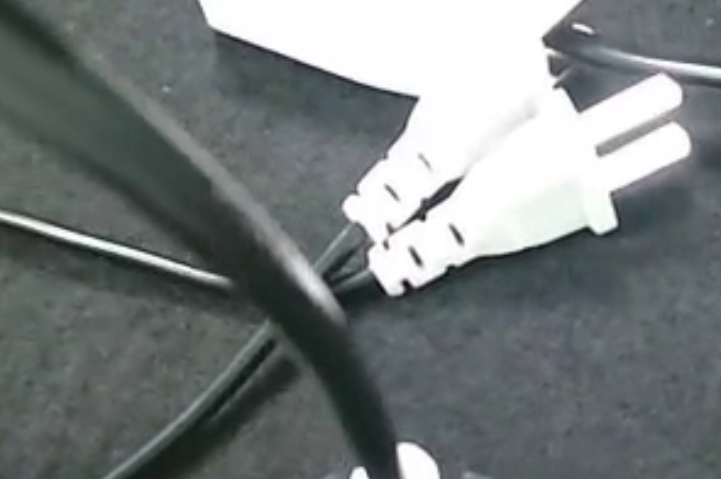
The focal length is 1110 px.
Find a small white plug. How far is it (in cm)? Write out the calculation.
Pixel: (543, 186)
Endpoints: (456, 268), (675, 84)
Apparent span = sqrt((675 - 456)^2 + (268 - 84)^2) = 286 px
Real span: about 4.3 cm
Depth = focal length * real span / apparent span = 1110 * 4.3 / 286 = 16.7 cm
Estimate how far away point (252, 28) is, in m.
0.190
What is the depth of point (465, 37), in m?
0.176
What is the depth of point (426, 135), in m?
0.172
